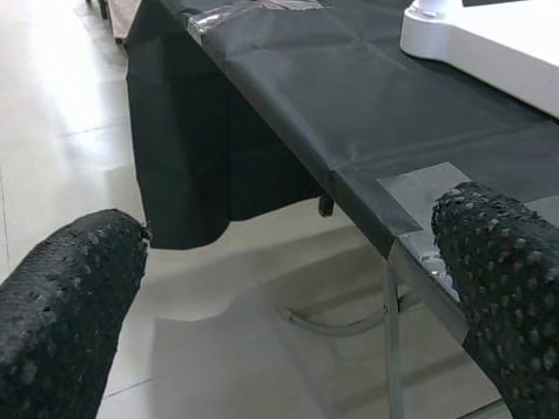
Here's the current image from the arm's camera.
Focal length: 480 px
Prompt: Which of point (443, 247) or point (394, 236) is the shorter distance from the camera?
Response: Point (443, 247), it seems.

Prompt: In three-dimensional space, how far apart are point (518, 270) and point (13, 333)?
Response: Somewhere around 0.073 m.

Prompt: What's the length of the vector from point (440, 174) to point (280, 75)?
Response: That's roughly 0.189 m.

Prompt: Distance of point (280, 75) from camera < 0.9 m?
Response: Yes

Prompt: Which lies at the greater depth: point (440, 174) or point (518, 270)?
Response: The farther one is point (440, 174).

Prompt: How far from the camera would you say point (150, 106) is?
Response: Depth: 0.831 m.

